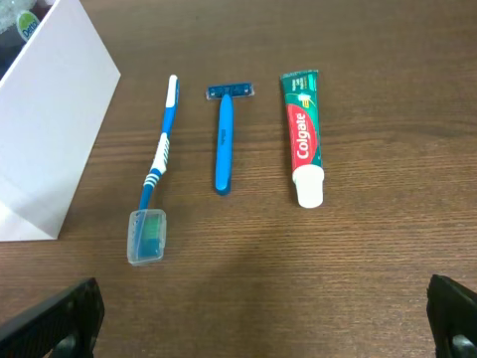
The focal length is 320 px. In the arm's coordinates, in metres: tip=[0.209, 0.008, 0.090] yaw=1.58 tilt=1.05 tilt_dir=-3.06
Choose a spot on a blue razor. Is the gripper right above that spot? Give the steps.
Blue razor: at (223, 92)
Going straight down, the gripper lands at: (279, 348)
Error right in the picture ≈ -0.045 m
Error up in the picture ≈ 0.211 m
Picture right, in the arm's axes = (cos(yaw), sin(yaw)) = (cos(1.58), sin(1.58)) = (-0.009, 1.000)
Picture up, in the arm's axes = (-sin(yaw), cos(yaw)) = (-1.000, -0.009)
Move = error right × picture right + error up × picture up = -0.045 × (-0.009, 1.000) + 0.211 × (-1.000, -0.009) = (-0.211, -0.047) m
Target = tip + move = (0.209, 0.008) + (-0.211, -0.047) = (-0.002, -0.039) m
Length of the move = √((-0.211)² + (-0.047)²) = 0.216 m
Lined up (within 0.02 m)? 0.216 ≥ 0.02, so no
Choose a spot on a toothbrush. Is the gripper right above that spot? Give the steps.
Toothbrush: at (158, 165)
Going straight down, the gripper lands at: (279, 348)
Error right in the picture ≈ -0.089 m
Error up in the picture ≈ 0.126 m
Picture right, in the arm's axes = (cos(yaw), sin(yaw)) = (cos(1.58), sin(1.58)) = (-0.009, 1.000)
Picture up, in the arm's axes = (-sin(yaw), cos(yaw)) = (-1.000, -0.009)
Move = error right × picture right + error up × picture up = -0.089 × (-0.009, 1.000) + 0.126 × (-1.000, -0.009) = (-0.125, -0.090) m
Target = tip + move = (0.209, 0.008) + (-0.125, -0.090) = (0.084, -0.082) m
Length of the move = √((-0.125)² + (-0.090)²) = 0.154 m
Lined up (within 0.02 m)? 0.154 ≥ 0.02, so no
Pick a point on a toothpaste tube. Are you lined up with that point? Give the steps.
Toothpaste tube: at (297, 83)
Going straight down, the gripper lands at: (279, 348)
Error right in the picture ≈ 0.024 m
Error up in the picture ≈ 0.206 m
Picture right, in the arm's axes = (cos(yaw), sin(yaw)) = (cos(1.58), sin(1.58)) = (-0.009, 1.000)
Picture up, in the arm's axes = (-sin(yaw), cos(yaw)) = (-1.000, -0.009)
Move = error right × picture right + error up × picture up = 0.024 × (-0.009, 1.000) + 0.206 × (-1.000, -0.009) = (-0.206, 0.022) m
Target = tip + move = (0.209, 0.008) + (-0.206, 0.022) = (0.003, 0.030) m
Length of the move = √((-0.206)² + 0.022²) = 0.207 m
Lined up (within 0.02 m)? 0.207 ≥ 0.02, so no
